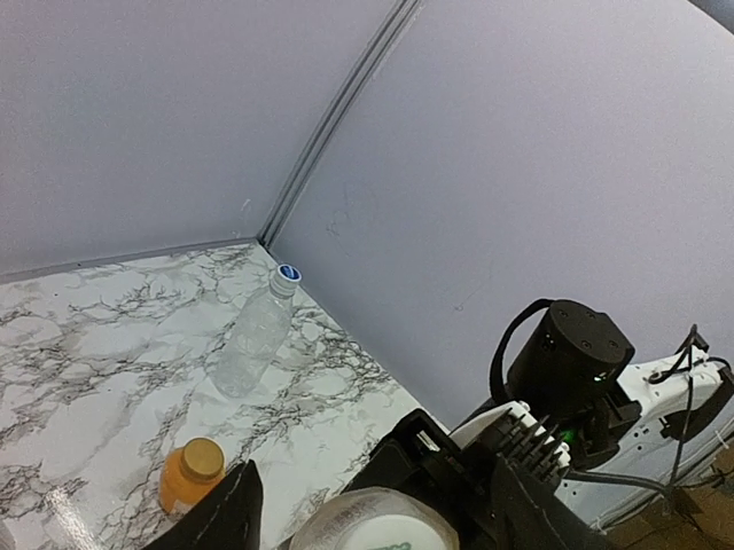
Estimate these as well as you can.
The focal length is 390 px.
1. A person stands in front of the camera, facing it. Which of their hands, right or left, is nearer to the orange bottle @ column 192, row 472?
Right.
2. If rows were numbered upward starting from the bottom edge, which of the white cap @ column 287, row 277 or the orange bottle @ column 192, row 472 would be in a higher-numbered row?
The white cap.
3. After rotating the image 180 degrees, would the white cap @ column 287, row 277 be shown higher than the orange bottle @ column 192, row 472?
No.
4. If a vertical line through the gripper splits the frame and I delete the piece lacking the white cap @ column 287, row 277, is it the left or right piece that gets deleted?
Right.
